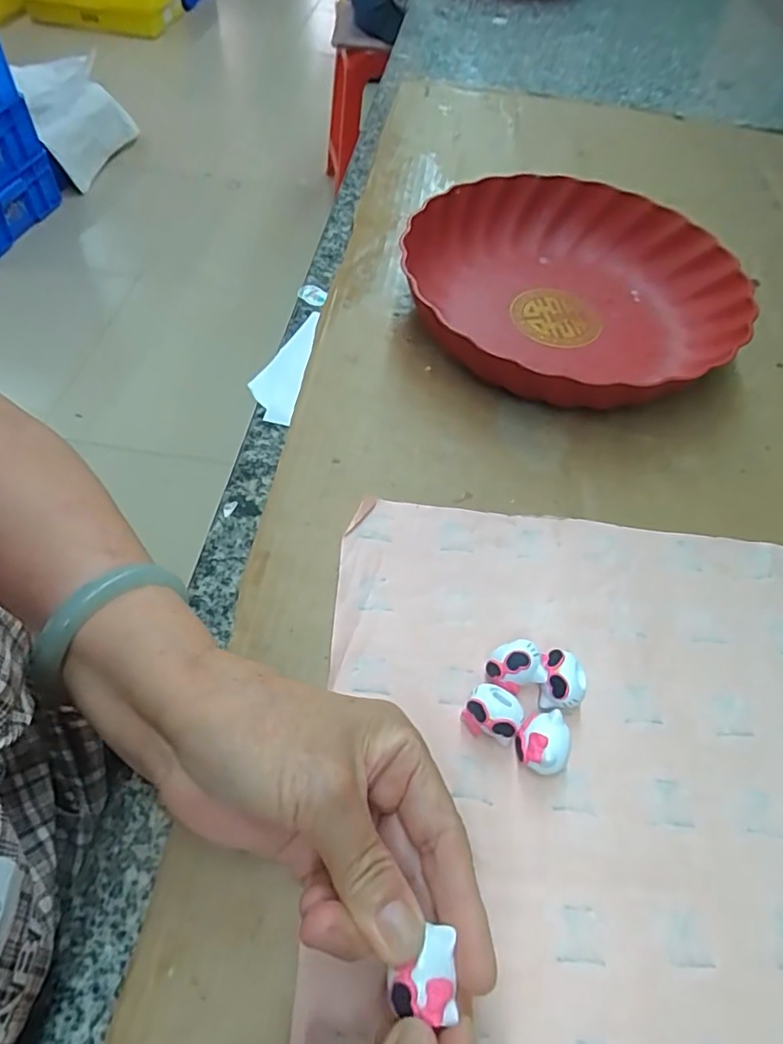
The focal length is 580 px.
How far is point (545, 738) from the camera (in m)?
0.248
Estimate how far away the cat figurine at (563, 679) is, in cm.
27.4
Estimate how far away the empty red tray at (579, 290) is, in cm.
42.9
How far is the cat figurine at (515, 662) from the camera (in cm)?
27.3
